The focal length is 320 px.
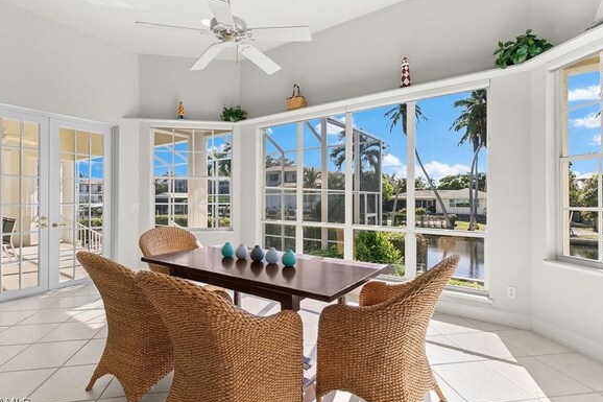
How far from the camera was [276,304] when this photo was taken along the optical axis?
358 cm

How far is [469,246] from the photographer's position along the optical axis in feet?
11.0

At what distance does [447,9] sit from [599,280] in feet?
9.20

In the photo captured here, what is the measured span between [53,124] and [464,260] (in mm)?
5163

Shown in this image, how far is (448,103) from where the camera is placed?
3395 millimetres

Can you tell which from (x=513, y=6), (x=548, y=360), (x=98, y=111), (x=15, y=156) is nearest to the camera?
(x=548, y=360)

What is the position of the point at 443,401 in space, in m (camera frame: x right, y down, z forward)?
(0.84, 1.18, 1.93)

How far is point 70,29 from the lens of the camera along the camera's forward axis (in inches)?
157

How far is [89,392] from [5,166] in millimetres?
3103

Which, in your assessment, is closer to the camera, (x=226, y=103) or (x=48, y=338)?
(x=48, y=338)

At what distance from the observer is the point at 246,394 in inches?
56.1

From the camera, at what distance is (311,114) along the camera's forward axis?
14.1 ft

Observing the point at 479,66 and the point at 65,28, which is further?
the point at 65,28

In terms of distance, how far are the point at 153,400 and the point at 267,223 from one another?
3.08 metres

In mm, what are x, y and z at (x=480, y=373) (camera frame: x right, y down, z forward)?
(1231, 1186, 2261)

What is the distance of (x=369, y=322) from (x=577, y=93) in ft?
9.00

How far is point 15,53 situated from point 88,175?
161cm

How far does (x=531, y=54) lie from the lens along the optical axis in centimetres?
272

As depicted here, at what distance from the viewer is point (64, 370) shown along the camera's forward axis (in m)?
2.20

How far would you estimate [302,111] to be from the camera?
425 centimetres

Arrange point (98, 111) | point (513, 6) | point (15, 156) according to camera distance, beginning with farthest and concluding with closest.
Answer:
point (98, 111), point (15, 156), point (513, 6)

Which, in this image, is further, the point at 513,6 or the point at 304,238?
the point at 304,238

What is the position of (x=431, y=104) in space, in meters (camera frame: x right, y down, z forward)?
(1.41, -1.04, 3.46)
